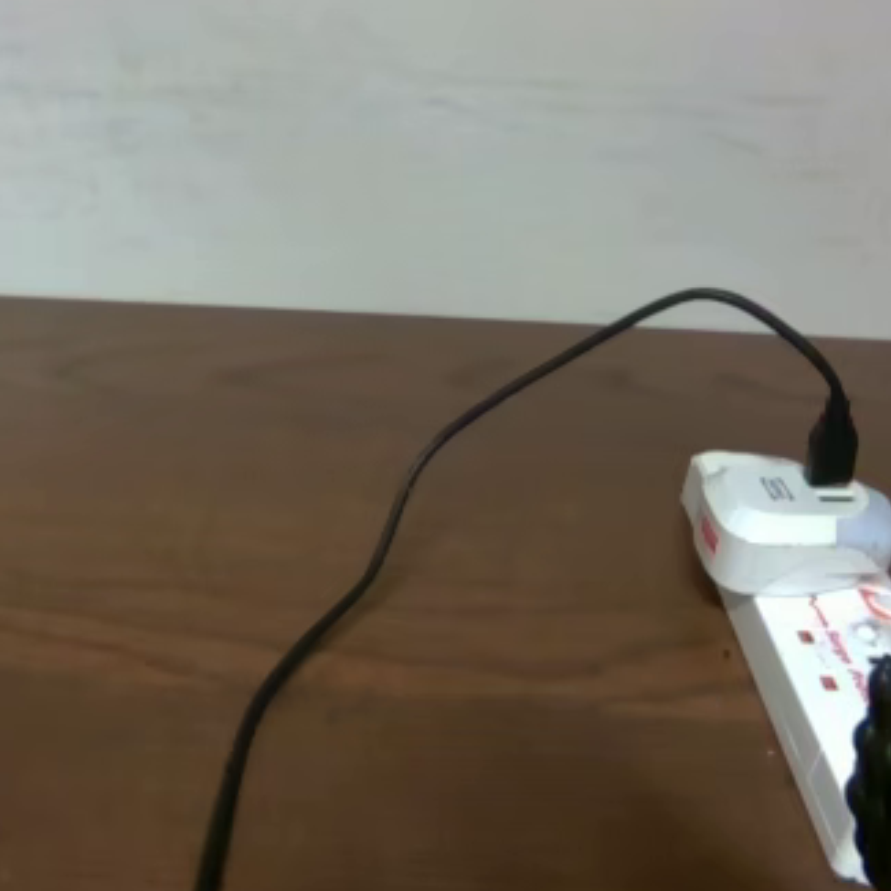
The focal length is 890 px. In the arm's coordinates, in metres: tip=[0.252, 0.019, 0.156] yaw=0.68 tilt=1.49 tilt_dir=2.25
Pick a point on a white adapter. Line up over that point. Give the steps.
White adapter: pixel (796, 538)
Going straight down, the gripper lands: below the image
Gap right in the image: about 0.142 m
Gap up in the image: about 0.198 m
Image right, in the arm's axes = (cos(yaw), sin(yaw)) = (cos(0.68), sin(0.68)) = (0.778, 0.629)
Image up, in the arm's axes = (-sin(yaw), cos(yaw)) = (-0.629, 0.778)
Move = gap right * image right + gap up * image up = 0.142 * (0.778, 0.629) + 0.198 * (-0.629, 0.778) = (-0.014, 0.243) m
New position = tip + move = (0.252, 0.019) + (-0.014, 0.243) = (0.238, 0.262) m
Distance to move = sqrt((-0.014)^2 + 0.243^2) = 0.243 m
Already lined up (within 0.02 m)? 0.243 >= 0.02, so no
